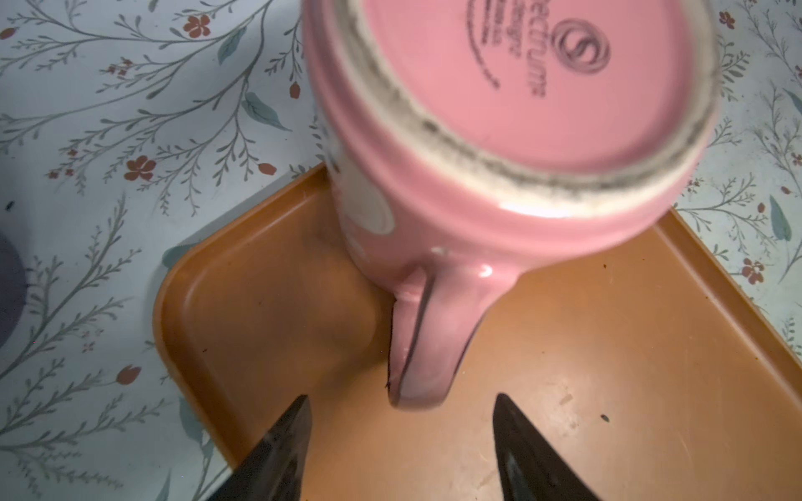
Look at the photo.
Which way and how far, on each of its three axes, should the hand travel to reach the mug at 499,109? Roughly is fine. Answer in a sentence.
The mug at 499,109 is 0.02 m right, 0.09 m up and 0.01 m back.
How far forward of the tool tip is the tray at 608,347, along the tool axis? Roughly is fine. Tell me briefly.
Around 0.06 m to go.
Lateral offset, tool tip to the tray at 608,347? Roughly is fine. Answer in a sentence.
I'd say 0.12 m right.
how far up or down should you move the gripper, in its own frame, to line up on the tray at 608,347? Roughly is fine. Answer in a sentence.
In gripper coordinates, the vertical correction needed to align with the tray at 608,347 is 0.03 m down.
